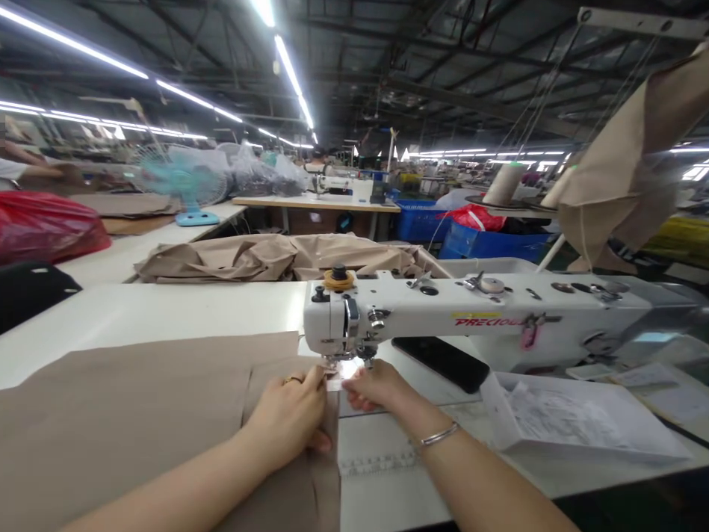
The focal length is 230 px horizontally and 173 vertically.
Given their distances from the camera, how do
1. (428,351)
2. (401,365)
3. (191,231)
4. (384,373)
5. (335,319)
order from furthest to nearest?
1. (191,231)
2. (428,351)
3. (401,365)
4. (384,373)
5. (335,319)

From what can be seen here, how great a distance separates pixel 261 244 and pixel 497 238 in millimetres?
1436

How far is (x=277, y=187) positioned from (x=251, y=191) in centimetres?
20.5

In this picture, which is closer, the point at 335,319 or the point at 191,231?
the point at 335,319

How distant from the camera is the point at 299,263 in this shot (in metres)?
0.726

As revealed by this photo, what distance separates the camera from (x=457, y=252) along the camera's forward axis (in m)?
1.591

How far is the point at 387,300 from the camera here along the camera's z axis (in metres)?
0.260

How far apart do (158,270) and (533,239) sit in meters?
1.885

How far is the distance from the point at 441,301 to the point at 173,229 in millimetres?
1276

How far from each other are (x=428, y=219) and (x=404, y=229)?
0.216 metres

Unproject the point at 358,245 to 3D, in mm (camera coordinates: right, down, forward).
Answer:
(15, -92, 779)

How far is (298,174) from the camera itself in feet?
5.740

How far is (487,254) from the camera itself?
1524 millimetres

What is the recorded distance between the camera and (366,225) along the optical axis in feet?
7.001

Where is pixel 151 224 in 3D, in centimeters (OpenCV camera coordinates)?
(-95.7, -26.0, 116.4)

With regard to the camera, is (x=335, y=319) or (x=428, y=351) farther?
(x=428, y=351)

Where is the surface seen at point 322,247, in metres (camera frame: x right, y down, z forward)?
(-0.107, -0.083, 0.800)

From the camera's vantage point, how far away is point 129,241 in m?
0.942

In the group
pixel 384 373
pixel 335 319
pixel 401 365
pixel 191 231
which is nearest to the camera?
pixel 335 319

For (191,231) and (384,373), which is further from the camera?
(191,231)

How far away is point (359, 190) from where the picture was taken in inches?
71.45

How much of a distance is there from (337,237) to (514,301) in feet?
2.067

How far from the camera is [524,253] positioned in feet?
4.925
